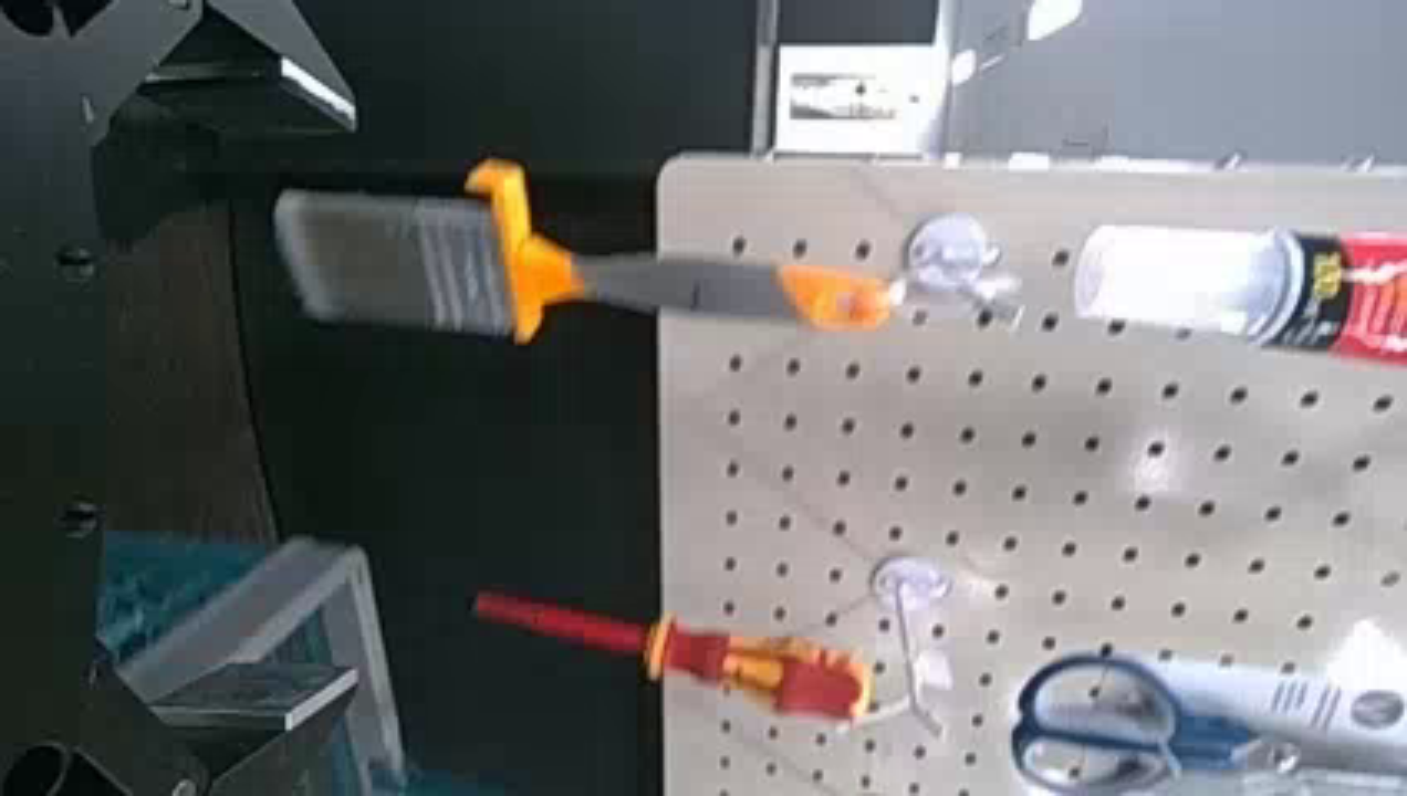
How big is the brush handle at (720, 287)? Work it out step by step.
Physical size ≈ 11.7 cm
Edge pixels: (574, 273), (887, 303)
Size in the image = √((887 − 574)² + (303 − 273)²) = 314 px
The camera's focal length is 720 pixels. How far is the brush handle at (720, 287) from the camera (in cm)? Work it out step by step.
Depth = focal length × physical size ÷ size in the image = 720 × 11.7 ÷ 314 = 26.8 cm
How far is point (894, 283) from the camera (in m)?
0.336
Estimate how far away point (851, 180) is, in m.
0.325
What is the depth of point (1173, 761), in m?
0.290
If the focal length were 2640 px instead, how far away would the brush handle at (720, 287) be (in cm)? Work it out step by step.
Depth = focal length × physical size ÷ size in the image = 2640 × 11.7 ÷ 314 = 98.4 cm
